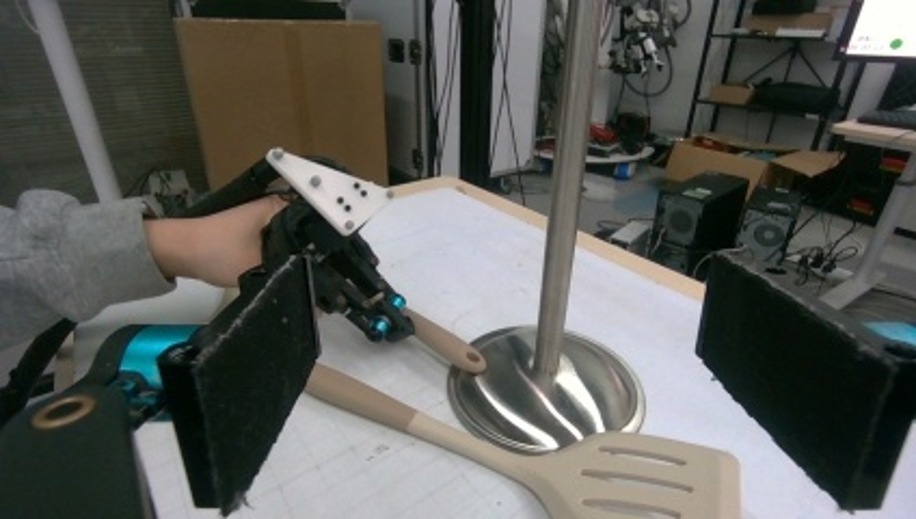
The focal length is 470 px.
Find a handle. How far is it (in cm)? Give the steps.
Position in the image: (437, 338)
Edge pixels: (412, 322), (482, 369)
Size in pixels = √((482 - 412)² + (369 - 322)²) = 84 px
Real size ≈ 7.0 cm
Distance = focal length × real size / size in pixels = 470 × 7.0 / 84 = 39.2 cm
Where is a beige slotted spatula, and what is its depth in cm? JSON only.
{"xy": [625, 474], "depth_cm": 25.9}
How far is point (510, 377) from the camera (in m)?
0.362
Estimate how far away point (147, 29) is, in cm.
212.6
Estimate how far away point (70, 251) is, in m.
0.317
